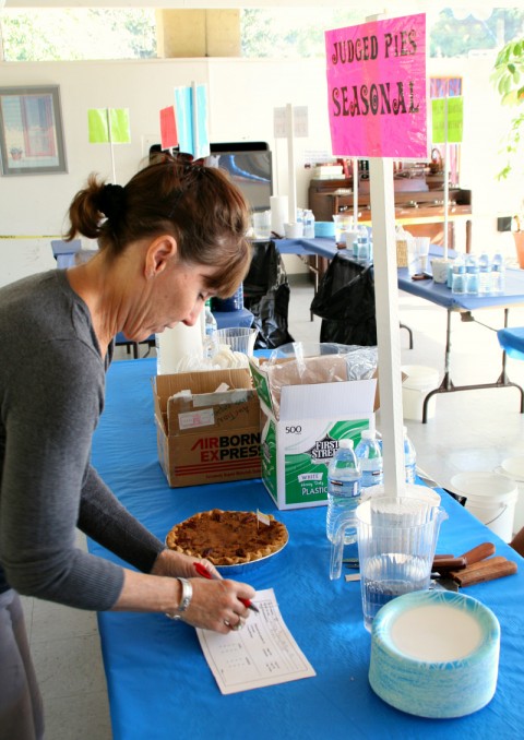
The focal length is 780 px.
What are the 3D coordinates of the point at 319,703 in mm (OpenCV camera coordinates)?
(80, 466, 1092)

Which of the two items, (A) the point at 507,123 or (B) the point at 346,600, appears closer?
(B) the point at 346,600

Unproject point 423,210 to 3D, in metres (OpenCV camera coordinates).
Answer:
(1.64, -1.63, 7.95)

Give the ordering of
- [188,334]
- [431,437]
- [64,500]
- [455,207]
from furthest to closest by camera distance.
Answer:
[455,207]
[431,437]
[188,334]
[64,500]

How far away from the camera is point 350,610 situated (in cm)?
132

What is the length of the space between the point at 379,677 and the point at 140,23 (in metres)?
8.26

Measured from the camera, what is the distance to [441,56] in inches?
338

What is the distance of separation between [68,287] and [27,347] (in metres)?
0.14

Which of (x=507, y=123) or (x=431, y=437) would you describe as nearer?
(x=431, y=437)

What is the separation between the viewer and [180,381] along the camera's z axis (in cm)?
199

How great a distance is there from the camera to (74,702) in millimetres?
2133

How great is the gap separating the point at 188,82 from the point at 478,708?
7814 mm

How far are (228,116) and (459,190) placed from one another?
2.55 meters

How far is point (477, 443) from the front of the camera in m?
3.88

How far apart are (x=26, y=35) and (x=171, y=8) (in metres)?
1.69

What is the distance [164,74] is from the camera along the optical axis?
7922mm

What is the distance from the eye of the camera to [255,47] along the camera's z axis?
836cm

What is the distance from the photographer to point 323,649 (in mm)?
1210

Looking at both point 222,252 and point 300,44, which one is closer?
point 222,252

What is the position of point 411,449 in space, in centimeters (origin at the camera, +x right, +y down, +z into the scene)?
(32, 17, 166)

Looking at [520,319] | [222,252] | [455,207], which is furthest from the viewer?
[455,207]

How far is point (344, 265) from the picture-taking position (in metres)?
4.57

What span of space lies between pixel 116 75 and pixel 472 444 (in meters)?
5.79
